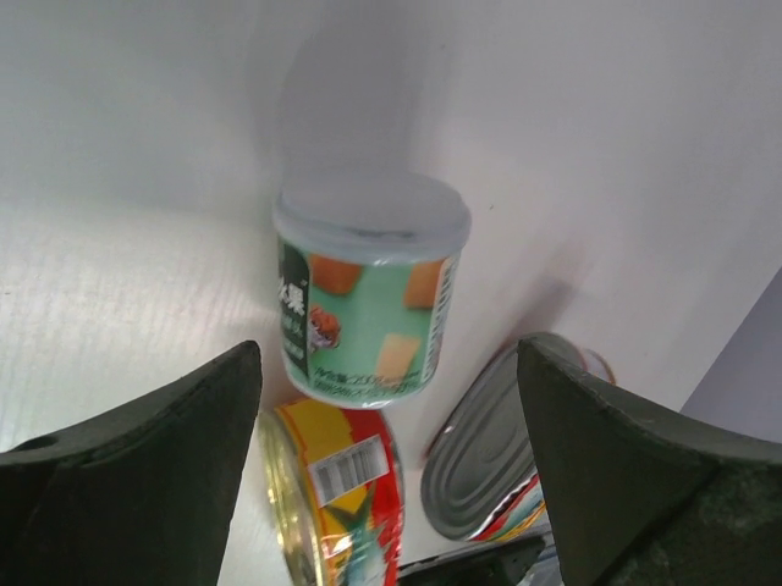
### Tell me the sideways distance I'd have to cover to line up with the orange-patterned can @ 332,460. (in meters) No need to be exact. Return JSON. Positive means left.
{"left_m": 0.02}

